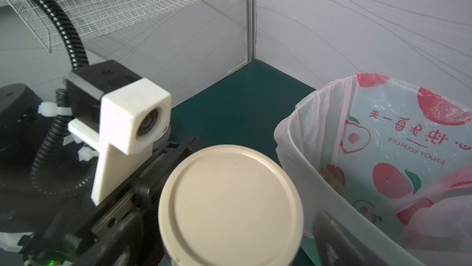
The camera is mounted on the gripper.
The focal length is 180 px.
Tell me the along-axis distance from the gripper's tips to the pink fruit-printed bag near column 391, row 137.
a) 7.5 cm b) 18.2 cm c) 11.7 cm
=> b) 18.2 cm
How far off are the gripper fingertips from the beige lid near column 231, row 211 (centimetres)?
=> 0.6 cm
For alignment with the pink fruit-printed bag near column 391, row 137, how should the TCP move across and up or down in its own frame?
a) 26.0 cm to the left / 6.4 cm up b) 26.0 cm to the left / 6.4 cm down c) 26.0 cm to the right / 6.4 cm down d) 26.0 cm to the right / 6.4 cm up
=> c) 26.0 cm to the right / 6.4 cm down
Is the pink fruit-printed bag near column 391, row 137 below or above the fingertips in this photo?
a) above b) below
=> a) above
